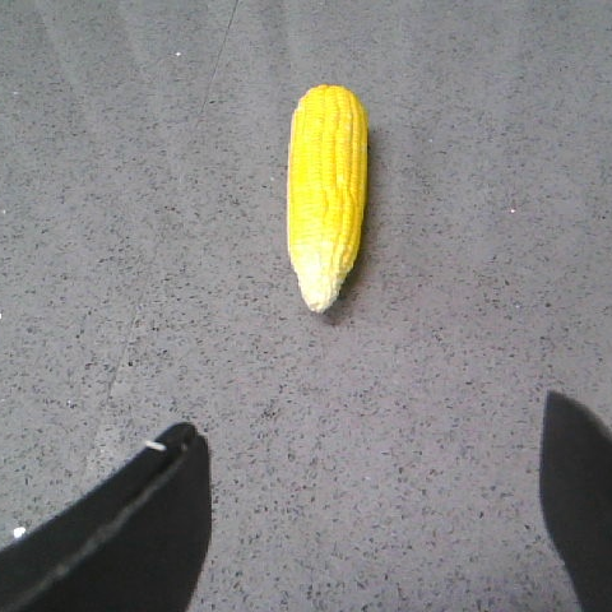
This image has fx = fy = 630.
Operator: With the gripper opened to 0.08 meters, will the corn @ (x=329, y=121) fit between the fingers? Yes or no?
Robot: Yes
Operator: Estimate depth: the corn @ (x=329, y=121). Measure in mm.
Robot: 401 millimeters
